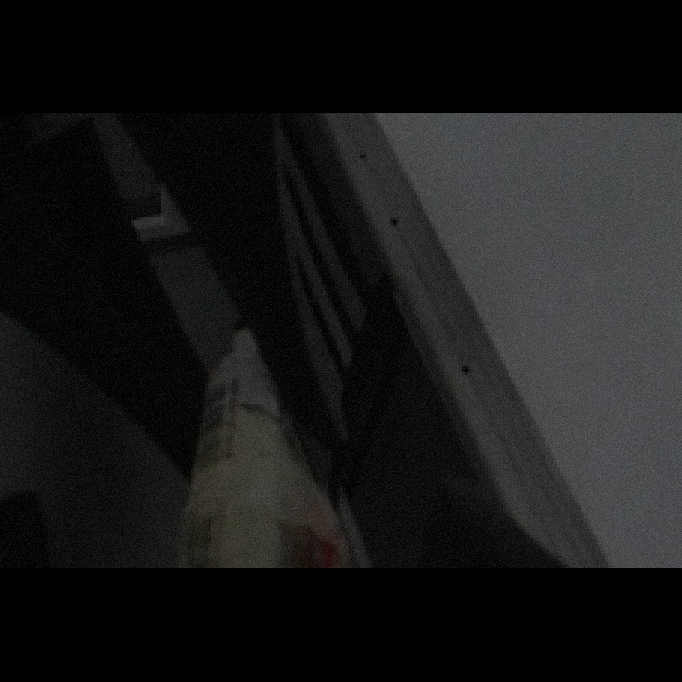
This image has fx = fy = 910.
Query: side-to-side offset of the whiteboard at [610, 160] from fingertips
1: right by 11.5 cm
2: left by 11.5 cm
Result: 1
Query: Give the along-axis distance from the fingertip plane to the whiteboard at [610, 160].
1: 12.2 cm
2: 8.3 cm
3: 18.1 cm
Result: 3
